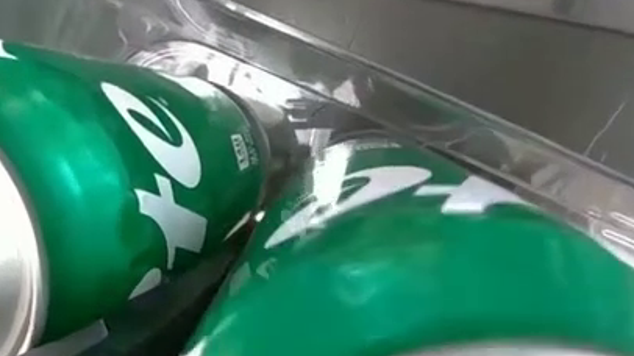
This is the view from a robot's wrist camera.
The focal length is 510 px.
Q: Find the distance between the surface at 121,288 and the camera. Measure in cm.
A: Somewhere near 9.0cm.
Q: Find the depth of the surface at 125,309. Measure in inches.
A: Looks like 3.1in.
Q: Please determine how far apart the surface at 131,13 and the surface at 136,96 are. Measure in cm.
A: Looks like 10.3cm.
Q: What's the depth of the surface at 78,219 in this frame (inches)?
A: 3.2in or so.
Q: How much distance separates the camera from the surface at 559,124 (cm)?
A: The depth is 18.5cm.
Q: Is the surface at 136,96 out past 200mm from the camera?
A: no
